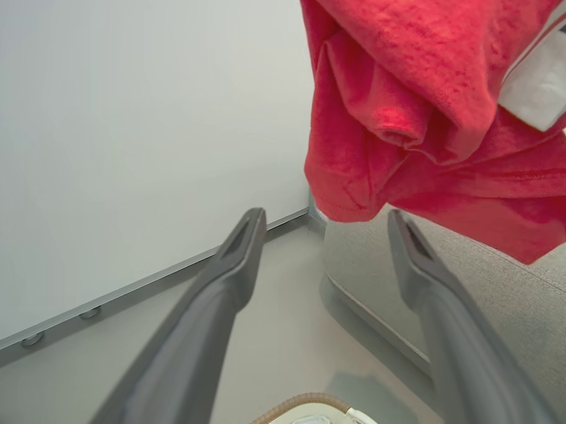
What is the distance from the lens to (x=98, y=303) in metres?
0.638

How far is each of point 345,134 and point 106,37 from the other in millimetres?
443

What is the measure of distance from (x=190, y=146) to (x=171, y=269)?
286 mm

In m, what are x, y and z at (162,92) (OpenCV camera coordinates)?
(-0.199, -0.200, 0.517)

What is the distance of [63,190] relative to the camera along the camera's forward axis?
0.503m

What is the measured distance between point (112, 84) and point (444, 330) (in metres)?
0.546

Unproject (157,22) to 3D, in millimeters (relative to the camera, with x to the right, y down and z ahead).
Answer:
(-190, -289, 463)

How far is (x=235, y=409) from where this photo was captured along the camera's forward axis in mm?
518

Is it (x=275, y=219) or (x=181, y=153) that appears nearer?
(x=181, y=153)

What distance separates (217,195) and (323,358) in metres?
0.403

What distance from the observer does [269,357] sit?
0.592m

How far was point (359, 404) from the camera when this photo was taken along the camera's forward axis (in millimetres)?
513

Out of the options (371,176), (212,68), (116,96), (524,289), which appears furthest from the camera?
(212,68)

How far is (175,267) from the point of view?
70.9 centimetres

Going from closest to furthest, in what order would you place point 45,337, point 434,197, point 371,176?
point 371,176
point 434,197
point 45,337

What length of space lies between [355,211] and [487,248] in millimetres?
279

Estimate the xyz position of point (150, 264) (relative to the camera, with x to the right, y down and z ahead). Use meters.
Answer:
(-0.274, 0.109, 0.665)

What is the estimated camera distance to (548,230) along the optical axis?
0.556 feet

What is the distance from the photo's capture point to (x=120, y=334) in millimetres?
641

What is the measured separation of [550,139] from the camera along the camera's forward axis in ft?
0.502

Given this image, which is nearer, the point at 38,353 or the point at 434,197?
the point at 434,197

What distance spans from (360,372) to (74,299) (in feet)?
1.822

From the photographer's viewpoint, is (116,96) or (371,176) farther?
(116,96)
